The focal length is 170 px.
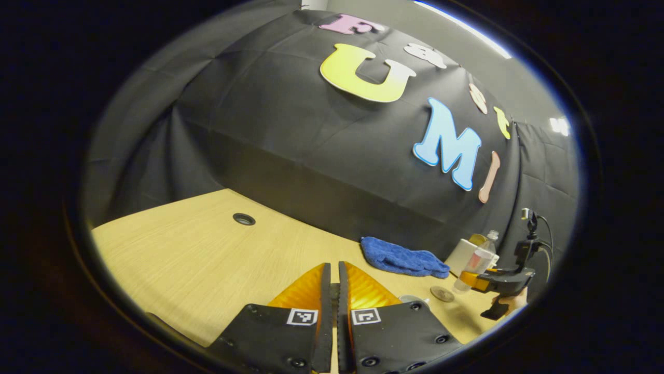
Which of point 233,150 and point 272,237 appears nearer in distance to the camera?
point 272,237

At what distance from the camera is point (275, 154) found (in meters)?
0.468

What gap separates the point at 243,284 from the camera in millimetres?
164

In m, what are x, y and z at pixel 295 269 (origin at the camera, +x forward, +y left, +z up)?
(0.260, 0.066, -0.155)

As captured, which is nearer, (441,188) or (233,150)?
(233,150)

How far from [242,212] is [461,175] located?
81.7 centimetres

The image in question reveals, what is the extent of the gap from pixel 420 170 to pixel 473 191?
37.2 cm

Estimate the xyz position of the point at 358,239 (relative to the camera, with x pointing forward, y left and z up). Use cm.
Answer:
(55.4, -9.1, -18.5)

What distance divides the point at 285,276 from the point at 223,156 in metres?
0.454

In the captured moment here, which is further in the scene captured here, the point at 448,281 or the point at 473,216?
the point at 473,216

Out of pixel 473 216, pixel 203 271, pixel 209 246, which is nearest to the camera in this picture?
pixel 203 271

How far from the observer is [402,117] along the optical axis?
491mm

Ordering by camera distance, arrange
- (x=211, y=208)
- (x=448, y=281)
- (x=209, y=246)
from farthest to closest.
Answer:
(x=448, y=281) → (x=211, y=208) → (x=209, y=246)

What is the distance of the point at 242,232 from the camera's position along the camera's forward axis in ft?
0.979

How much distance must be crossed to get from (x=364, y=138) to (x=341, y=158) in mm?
104

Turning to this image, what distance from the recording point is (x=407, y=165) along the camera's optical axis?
520mm

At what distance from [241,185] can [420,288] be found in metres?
0.641

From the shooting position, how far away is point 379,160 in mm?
506

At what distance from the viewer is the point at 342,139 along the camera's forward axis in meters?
0.483

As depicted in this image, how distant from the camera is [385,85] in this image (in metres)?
0.458

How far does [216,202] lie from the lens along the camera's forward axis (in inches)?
13.97

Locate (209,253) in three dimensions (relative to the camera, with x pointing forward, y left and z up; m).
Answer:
(0.184, 0.186, -0.104)

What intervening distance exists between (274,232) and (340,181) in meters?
0.258
